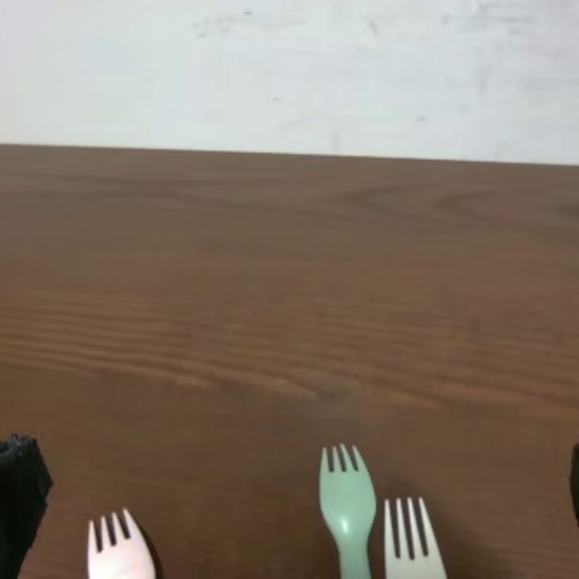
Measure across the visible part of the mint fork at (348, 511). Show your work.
Physical size ≈ 2.5 cm
Edges: (321, 511), (375, 511)
Size in the image = 375 - 321 = 54 px
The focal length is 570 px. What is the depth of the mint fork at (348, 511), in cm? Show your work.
Distance = focal length * physical size / size in the image = 570 * 2.5 / 54 = 26.4 cm
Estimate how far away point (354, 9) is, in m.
0.530
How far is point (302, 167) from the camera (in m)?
0.595
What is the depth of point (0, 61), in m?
0.605
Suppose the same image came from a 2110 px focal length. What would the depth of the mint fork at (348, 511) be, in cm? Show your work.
Distance = focal length * physical size / size in the image = 2110 * 2.5 / 54 = 97.7 cm
